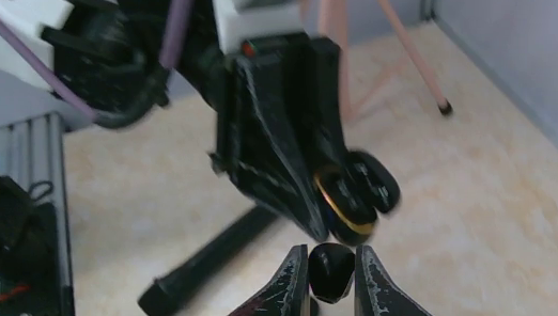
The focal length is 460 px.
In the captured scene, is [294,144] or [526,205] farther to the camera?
[526,205]

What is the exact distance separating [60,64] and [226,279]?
337mm

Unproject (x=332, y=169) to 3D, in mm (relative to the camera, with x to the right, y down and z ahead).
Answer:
(36, 8, 299)

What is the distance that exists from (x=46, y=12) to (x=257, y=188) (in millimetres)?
194

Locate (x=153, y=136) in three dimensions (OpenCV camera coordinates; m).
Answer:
(-0.201, -0.034, 0.797)

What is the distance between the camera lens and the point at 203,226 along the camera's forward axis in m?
0.658

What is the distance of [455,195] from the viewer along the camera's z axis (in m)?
0.621

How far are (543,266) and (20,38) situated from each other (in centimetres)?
57.7

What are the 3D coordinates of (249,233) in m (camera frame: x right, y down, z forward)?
(-0.036, 0.099, 0.608)

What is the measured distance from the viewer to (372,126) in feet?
2.406

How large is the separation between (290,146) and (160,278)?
1.129ft

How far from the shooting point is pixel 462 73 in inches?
30.94

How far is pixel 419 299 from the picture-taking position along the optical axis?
53.2 centimetres

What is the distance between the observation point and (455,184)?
63.4 centimetres

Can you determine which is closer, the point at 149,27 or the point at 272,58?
the point at 272,58

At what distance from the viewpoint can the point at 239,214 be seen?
662mm

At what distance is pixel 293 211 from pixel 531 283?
15.23 inches

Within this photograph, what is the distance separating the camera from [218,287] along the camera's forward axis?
0.591 m

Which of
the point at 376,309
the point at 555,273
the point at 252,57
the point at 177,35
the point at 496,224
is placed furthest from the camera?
the point at 496,224

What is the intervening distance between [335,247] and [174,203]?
1.891ft

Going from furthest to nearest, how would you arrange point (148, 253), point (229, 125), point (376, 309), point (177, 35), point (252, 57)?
1. point (148, 253)
2. point (177, 35)
3. point (229, 125)
4. point (252, 57)
5. point (376, 309)

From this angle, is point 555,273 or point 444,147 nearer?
point 555,273

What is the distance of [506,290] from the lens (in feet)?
1.701
